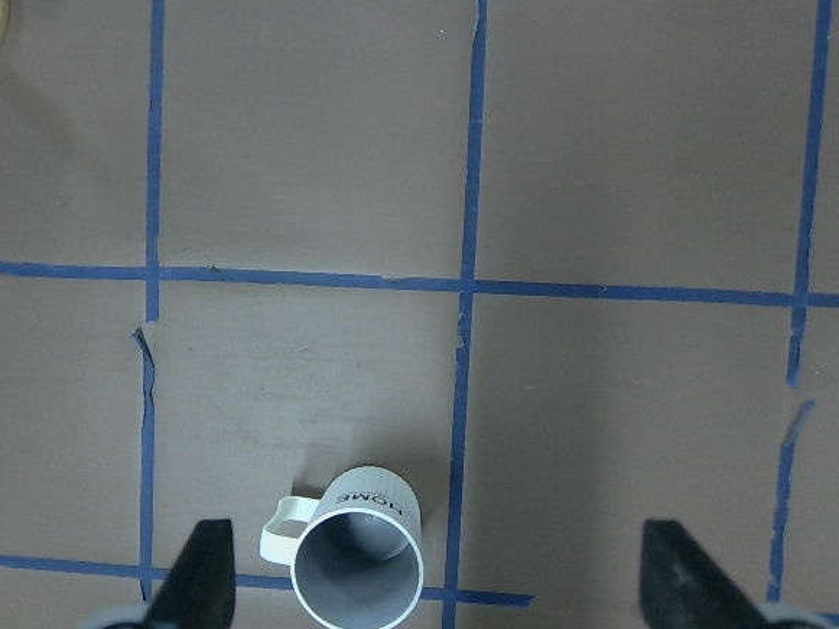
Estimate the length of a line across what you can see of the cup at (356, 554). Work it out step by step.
Real size ≈ 8.3 cm
Edge pixels: (293, 580), (419, 529)
Apparent size = √((419 - 293)² + (580 - 529)²) = 136 px
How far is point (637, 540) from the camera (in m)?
0.507
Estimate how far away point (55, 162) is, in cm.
50.2
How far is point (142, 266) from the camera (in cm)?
50.7
